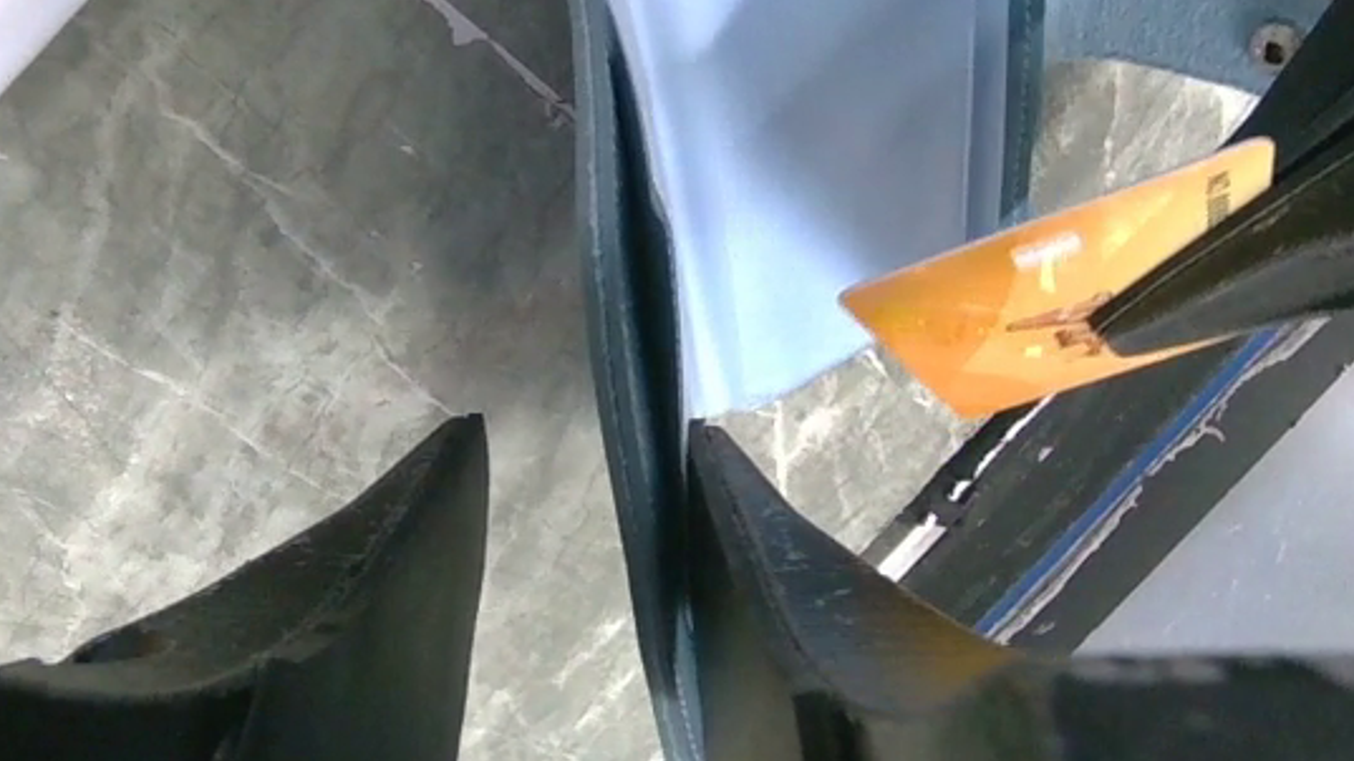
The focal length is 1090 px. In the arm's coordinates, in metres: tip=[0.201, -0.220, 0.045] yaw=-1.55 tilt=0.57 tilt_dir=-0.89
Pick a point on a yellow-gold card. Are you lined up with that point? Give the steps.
Yellow-gold card: pixel (1052, 308)
Spot straight below the gripper: (486, 309)
Error right in the image ≈ 0.069 m
Error up in the image ≈ 0.012 m
Image right, in the arm's axes = (cos(yaw), sin(yaw)) = (cos(-1.55), sin(-1.55)) = (0.021, -1.000)
Image up, in the arm's axes = (-sin(yaw), cos(yaw)) = (1.000, 0.021)
Move = error right * image right + error up * image up = 0.069 * (0.021, -1.000) + 0.012 * (1.000, 0.021) = (0.013, -0.069) m
New position = tip + move = (0.201, -0.220) + (0.013, -0.069) = (0.214, -0.289) m
Distance to move = sqrt(0.013^2 + (-0.069)^2) = 0.070 m
Lined up (within 0.02 m)? 0.070 >= 0.02, so no
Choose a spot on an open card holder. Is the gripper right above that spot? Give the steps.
Open card holder: pixel (825, 81)
Spot straight below the gripper: (486, 309)
Error right in the image ≈ 0.057 m
Error up in the image ≈ 0.034 m
Image right, in the arm's axes = (cos(yaw), sin(yaw)) = (cos(-1.55), sin(-1.55)) = (0.021, -1.000)
Image up, in the arm's axes = (-sin(yaw), cos(yaw)) = (1.000, 0.021)
Move = error right * image right + error up * image up = 0.057 * (0.021, -1.000) + 0.034 * (1.000, 0.021) = (0.035, -0.056) m
New position = tip + move = (0.201, -0.220) + (0.035, -0.056) = (0.236, -0.276) m
Distance to move = sqrt(0.035^2 + (-0.056)^2) = 0.066 m
Lined up (within 0.02 m)? 0.066 >= 0.02, so no
